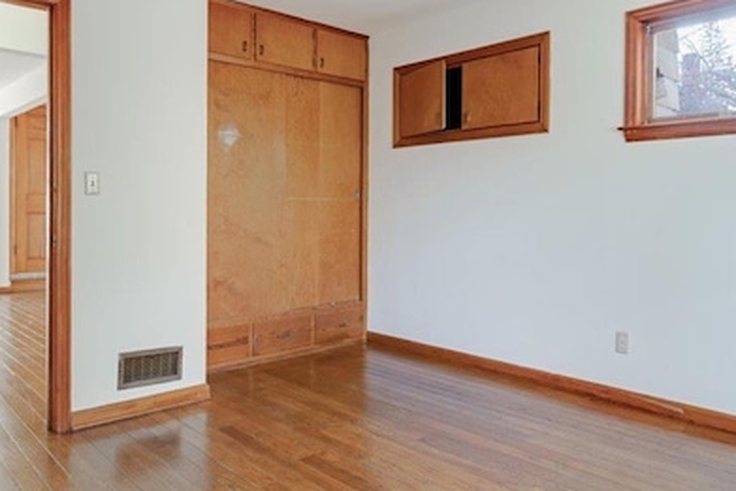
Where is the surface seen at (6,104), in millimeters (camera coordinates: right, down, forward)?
(-4194, -1649, 7159)

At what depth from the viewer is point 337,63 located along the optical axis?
4.79 m

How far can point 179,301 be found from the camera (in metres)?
3.52

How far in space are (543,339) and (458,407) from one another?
81 centimetres

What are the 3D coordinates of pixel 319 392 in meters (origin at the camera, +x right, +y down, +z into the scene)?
(-0.29, 0.90, 3.69)

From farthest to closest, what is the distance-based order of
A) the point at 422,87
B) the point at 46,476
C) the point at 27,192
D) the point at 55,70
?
the point at 27,192, the point at 422,87, the point at 55,70, the point at 46,476

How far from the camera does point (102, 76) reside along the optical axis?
3.15 metres

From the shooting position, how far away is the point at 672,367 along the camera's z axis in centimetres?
320

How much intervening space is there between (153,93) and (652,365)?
3157mm

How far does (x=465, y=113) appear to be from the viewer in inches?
167

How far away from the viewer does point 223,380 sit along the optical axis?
3.97m

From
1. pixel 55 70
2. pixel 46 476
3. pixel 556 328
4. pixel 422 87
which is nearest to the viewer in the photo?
pixel 46 476

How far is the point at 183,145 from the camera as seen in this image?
3479mm

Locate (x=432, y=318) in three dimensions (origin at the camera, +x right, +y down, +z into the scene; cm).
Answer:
(50, 56, 457)

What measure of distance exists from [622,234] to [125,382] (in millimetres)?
2903

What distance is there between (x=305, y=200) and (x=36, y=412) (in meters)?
2.25

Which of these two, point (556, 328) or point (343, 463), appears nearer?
point (343, 463)

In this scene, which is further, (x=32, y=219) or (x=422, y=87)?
(x=32, y=219)

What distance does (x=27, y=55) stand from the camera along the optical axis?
4928 mm

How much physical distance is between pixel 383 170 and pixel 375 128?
0.36m

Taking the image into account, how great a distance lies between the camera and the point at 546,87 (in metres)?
3.73

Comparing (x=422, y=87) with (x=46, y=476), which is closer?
(x=46, y=476)

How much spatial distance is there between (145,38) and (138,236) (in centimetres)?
108
